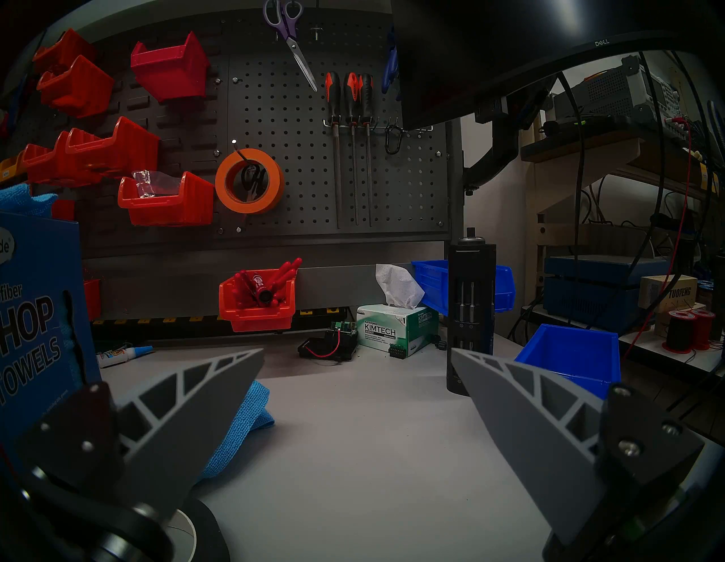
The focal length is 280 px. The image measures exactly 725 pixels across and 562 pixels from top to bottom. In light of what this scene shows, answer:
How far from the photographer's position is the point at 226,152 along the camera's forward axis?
0.51 metres

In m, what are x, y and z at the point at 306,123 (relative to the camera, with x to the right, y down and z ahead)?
(-0.104, -0.309, 0.527)

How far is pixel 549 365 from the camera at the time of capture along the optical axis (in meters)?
0.36

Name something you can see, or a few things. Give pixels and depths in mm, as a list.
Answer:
- tissue box [399,325]: 485 mm

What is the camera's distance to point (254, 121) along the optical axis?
51.0 centimetres

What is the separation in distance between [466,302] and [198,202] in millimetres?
437

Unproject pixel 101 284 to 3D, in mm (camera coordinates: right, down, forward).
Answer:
(-504, 11, 467)

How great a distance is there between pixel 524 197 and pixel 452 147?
1.079 ft

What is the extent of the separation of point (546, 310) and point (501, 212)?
0.29 metres

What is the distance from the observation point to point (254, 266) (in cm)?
54.3

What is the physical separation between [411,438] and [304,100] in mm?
602

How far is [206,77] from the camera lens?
1.577 ft

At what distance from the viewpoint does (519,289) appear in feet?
2.58

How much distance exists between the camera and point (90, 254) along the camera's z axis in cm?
47.7

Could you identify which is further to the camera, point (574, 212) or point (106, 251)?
point (574, 212)

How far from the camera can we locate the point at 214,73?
1.585 ft

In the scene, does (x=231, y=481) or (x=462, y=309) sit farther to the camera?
(x=462, y=309)

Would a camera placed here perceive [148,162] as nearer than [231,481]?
No
